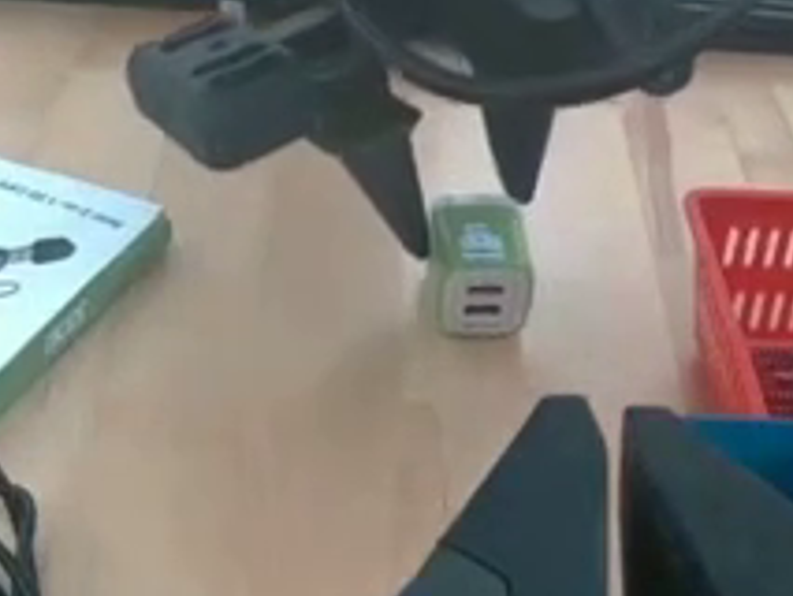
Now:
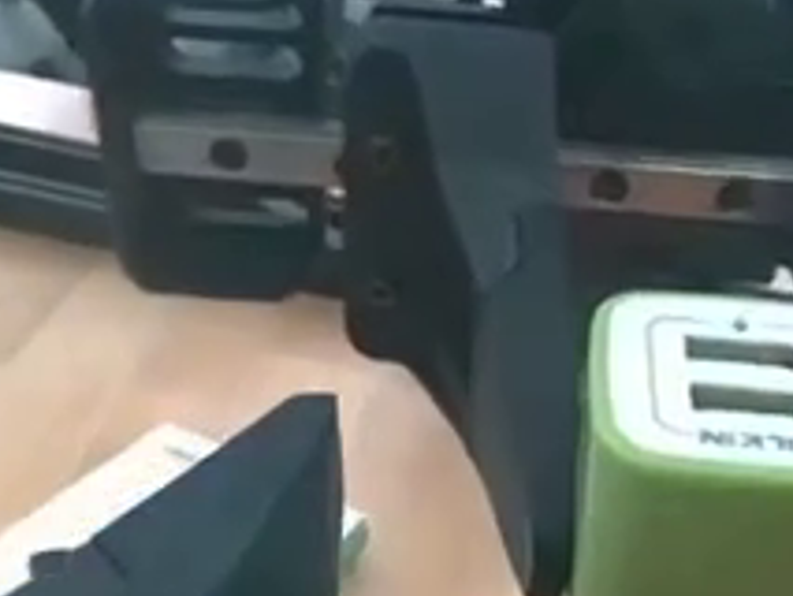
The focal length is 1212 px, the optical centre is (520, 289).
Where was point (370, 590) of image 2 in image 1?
[178, 277]
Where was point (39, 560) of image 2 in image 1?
out of view
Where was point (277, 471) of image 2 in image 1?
on the gripper
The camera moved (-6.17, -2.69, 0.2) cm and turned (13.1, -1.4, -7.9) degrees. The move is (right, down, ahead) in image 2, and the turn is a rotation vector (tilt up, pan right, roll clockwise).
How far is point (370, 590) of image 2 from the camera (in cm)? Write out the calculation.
Match in image 1: (178, 277)
Lens distortion: small
Corrected for the turn = (178, 277) rotated by (-13.1, 1.4, 7.9) degrees = (189, 510)
Shift in x = 189 - 370 = -181 px
Pixels from centre = 189 - 520 = -331 px
Depth = (focal length * move right - pixels from centre * move ahead) / shift = (1212 * (-6.17) - (-331) * 0.2) / (-181) = (-7478.04 - (-66.2)) / (-181) = -7411.84 / (-181) = 40.9 cm
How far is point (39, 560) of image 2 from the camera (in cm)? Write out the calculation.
Match in image 1: out of view, so can't triangulate
Depth by eye: about 36.6 cm
